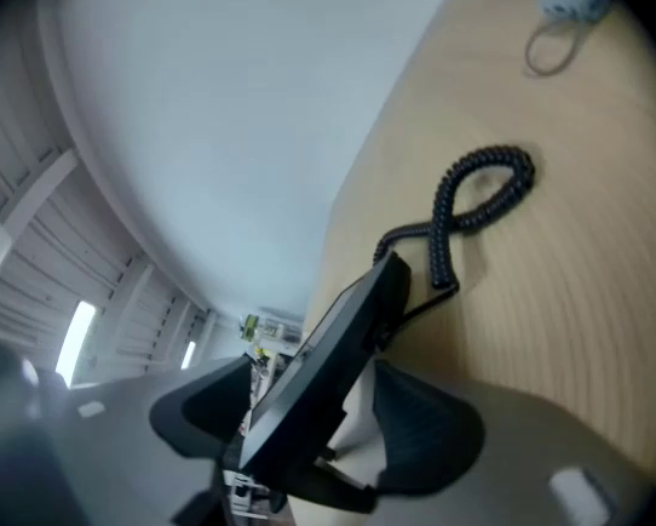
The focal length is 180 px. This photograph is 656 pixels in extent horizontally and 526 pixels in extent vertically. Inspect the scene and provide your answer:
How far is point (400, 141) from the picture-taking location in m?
0.317

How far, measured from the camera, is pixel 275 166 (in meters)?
0.778

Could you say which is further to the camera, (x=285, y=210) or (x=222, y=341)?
(x=222, y=341)

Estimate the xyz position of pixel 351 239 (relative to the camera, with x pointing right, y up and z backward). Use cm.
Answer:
(5.3, 5.3, -41.0)

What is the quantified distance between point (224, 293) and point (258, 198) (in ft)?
6.821

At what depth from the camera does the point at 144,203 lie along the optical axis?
3.282 ft

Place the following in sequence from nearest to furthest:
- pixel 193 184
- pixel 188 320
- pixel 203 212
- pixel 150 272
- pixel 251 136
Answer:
pixel 251 136 < pixel 193 184 < pixel 203 212 < pixel 150 272 < pixel 188 320

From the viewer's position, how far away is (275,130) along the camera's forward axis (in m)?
0.636

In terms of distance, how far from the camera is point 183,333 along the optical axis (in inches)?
129.26

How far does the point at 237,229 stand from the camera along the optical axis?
119.6cm

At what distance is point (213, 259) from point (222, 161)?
1.167 meters

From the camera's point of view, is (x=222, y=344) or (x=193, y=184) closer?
(x=193, y=184)

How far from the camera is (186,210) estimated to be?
1.064 meters

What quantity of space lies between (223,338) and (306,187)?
14.731 feet

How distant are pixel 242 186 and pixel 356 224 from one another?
30.41 inches

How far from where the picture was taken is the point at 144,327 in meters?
1.972

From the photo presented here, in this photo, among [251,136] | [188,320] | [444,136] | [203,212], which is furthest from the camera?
[188,320]

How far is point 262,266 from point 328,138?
1230 millimetres

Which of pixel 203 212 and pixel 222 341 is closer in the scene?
pixel 203 212

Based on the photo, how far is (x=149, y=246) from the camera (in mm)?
1482

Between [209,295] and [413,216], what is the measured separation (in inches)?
128.56

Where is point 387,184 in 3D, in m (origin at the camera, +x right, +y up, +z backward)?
(0.109, 0.140, -0.313)

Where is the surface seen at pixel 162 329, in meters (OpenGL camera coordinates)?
(-3.089, -1.220, -2.478)
